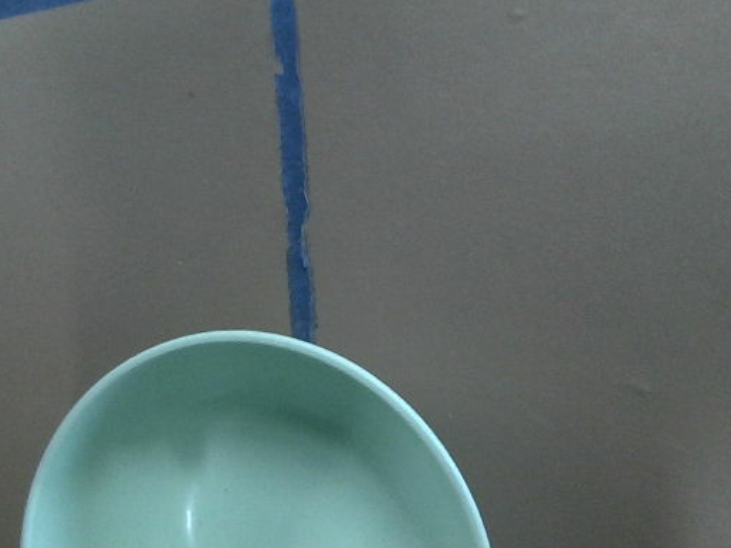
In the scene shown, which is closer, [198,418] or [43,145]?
[198,418]

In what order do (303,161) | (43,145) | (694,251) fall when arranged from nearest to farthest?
(694,251)
(303,161)
(43,145)

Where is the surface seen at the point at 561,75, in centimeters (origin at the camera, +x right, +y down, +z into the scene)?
(6.4, -6.4, 21.8)

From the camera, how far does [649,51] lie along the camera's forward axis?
0.213m

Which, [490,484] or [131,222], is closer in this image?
[490,484]

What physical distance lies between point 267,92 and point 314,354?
108 mm

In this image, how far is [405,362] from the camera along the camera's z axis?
0.225 m

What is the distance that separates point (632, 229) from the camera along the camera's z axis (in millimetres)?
212

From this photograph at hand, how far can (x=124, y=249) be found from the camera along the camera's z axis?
24.8cm

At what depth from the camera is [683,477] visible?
206mm

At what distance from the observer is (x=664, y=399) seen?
208 mm

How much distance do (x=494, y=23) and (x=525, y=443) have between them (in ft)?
0.458

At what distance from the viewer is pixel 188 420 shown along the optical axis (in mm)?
214

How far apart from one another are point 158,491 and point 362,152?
136 mm

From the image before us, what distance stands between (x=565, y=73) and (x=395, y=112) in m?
0.057

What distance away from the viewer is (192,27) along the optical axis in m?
0.246

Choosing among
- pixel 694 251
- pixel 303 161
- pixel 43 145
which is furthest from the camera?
pixel 43 145

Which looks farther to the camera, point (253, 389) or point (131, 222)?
point (131, 222)

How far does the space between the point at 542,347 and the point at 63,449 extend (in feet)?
0.498

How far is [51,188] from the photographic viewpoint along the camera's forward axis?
256mm

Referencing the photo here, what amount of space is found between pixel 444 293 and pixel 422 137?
0.054m

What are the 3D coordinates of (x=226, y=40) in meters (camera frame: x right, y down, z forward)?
(-0.052, -0.087, 0.243)

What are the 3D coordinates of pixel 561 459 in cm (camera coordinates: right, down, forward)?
(6.3, 6.0, 21.3)
